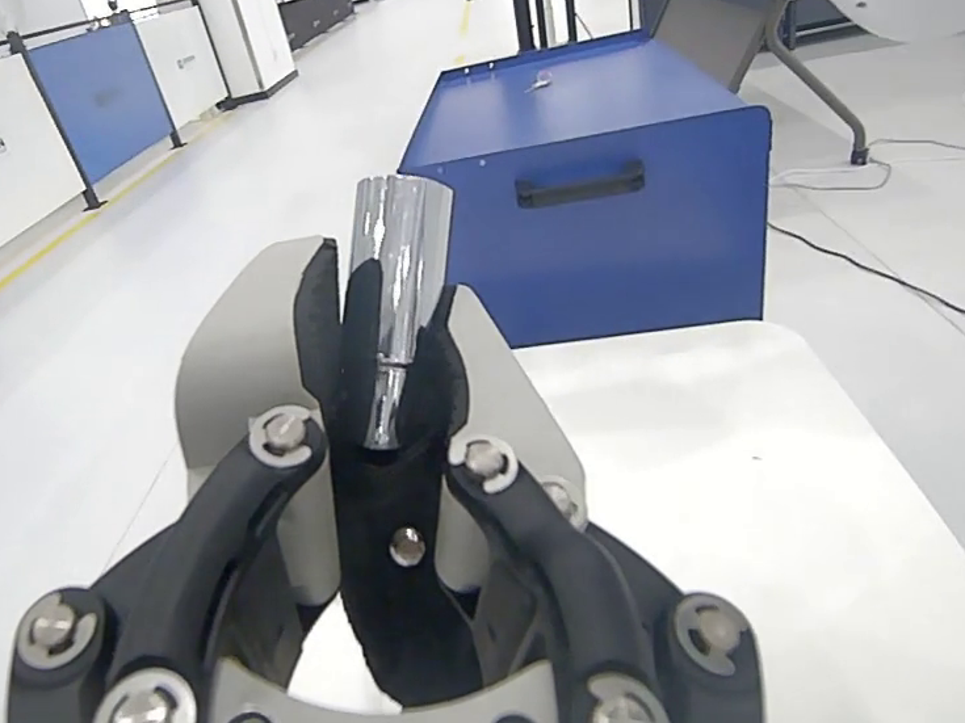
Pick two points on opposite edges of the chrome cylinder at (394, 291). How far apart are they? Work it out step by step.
True span ≈ 5.2 cm
Edge pixels: (381, 447), (405, 175)
Span in pixels = √((405 − 381)² + (447 − 175)²) = 273 px
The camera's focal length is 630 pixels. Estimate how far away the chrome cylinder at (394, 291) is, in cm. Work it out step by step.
Depth = focal length × true span / span in pixels = 630 × 5.2 / 273 = 12.0 cm
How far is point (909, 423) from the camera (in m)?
1.254
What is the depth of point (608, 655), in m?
0.064
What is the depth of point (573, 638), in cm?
6.6
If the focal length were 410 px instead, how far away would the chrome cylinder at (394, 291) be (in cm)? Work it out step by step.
Depth = focal length × true span / span in pixels = 410 × 5.2 / 273 = 7.8 cm
